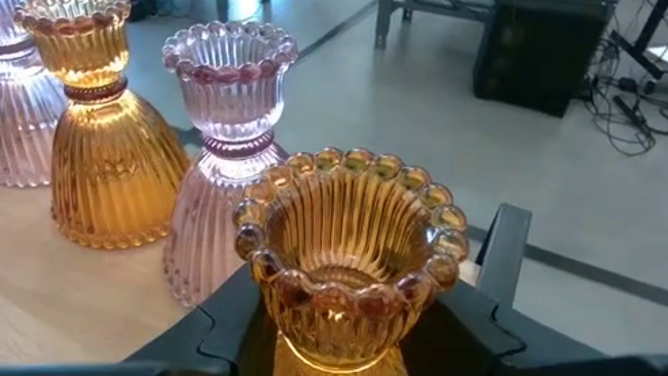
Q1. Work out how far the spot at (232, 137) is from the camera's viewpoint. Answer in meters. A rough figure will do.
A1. 0.14

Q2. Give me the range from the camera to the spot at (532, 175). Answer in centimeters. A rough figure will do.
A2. 190

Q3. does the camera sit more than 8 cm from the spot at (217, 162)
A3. Yes.

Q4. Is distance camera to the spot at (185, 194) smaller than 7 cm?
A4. No.

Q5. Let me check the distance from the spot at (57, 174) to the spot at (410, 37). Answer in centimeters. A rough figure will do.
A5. 306

